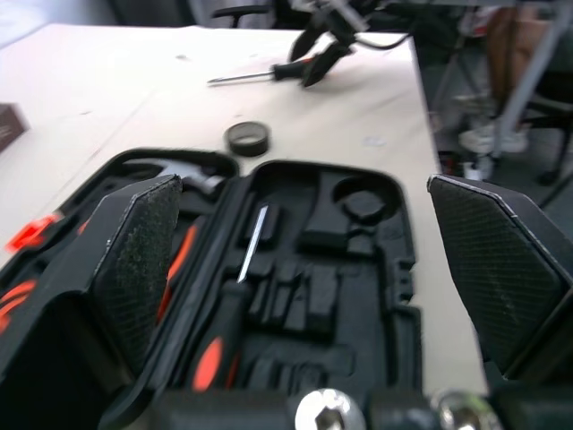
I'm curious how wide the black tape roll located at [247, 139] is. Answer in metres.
0.048 metres
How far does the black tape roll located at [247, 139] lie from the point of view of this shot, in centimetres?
39.2 centimetres
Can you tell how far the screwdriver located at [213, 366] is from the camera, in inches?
8.1 inches
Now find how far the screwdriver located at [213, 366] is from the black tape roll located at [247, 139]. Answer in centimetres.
25.4 centimetres
